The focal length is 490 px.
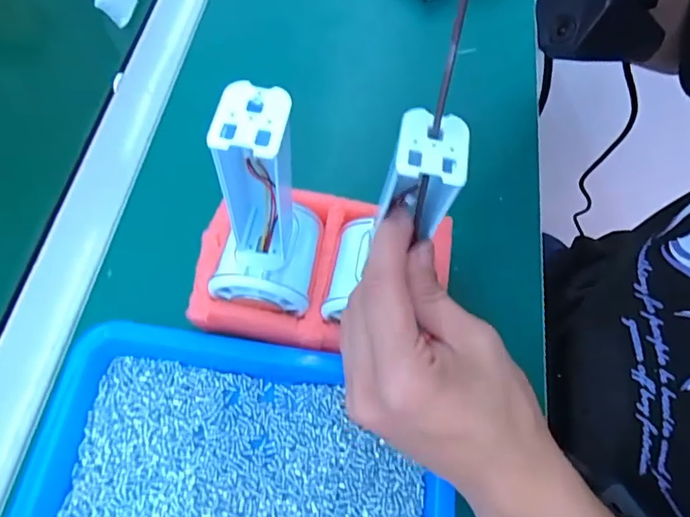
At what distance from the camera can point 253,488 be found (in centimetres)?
27.0

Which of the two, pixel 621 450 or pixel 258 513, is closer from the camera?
pixel 258 513

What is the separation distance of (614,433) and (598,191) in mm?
214

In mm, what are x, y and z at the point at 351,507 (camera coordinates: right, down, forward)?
(4, 133, 263)

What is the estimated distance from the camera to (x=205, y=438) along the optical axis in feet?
0.917

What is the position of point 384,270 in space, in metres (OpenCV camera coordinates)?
(0.015, 0.005, 0.189)

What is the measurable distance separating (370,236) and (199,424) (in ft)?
0.476

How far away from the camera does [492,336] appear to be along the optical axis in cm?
20.2

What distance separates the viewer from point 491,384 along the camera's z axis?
189 millimetres

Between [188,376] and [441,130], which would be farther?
[188,376]

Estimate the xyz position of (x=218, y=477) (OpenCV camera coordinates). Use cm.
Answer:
(-6.9, 12.0, 27.2)

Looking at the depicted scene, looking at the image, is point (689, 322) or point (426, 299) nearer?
point (426, 299)

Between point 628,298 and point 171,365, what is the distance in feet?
0.893

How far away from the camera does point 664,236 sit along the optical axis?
0.890 feet

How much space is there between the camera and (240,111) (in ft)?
0.597

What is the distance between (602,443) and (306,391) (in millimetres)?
189

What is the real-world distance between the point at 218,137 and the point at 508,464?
0.166 metres

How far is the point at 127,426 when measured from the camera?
0.275 m

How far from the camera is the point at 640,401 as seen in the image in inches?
11.35

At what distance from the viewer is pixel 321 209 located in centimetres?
30.5

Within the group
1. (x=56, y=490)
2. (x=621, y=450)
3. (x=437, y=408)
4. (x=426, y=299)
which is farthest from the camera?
(x=621, y=450)

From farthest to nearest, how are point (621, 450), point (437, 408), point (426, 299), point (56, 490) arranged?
point (621, 450), point (56, 490), point (426, 299), point (437, 408)

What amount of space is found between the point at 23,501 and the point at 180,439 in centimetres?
8.0
